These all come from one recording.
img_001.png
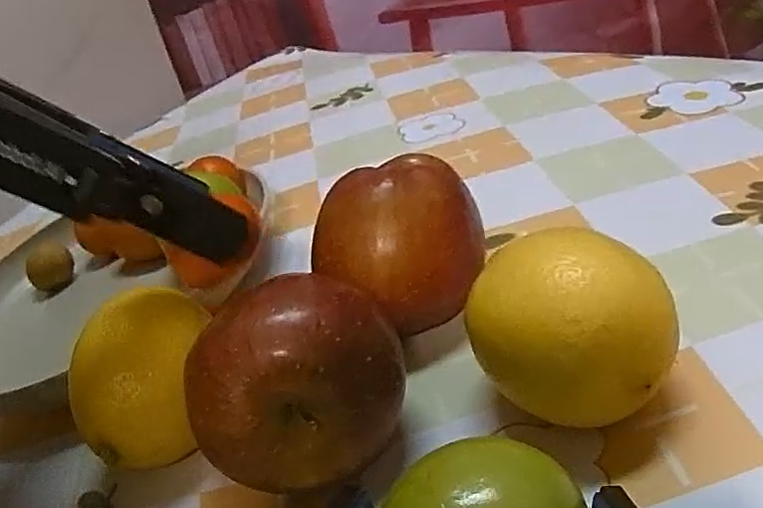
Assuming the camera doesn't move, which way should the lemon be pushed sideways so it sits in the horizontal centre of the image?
Left

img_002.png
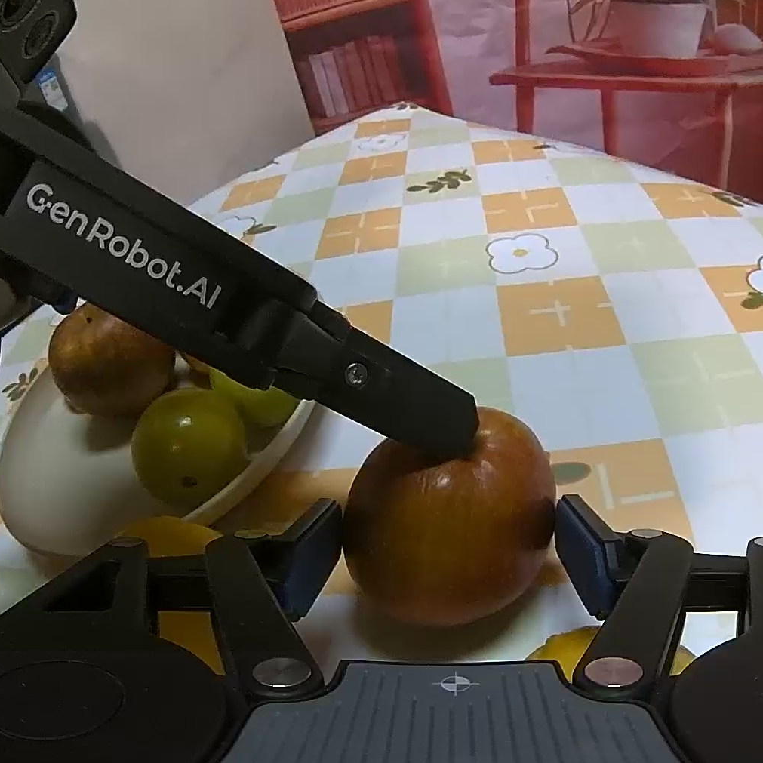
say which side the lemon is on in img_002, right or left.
Right

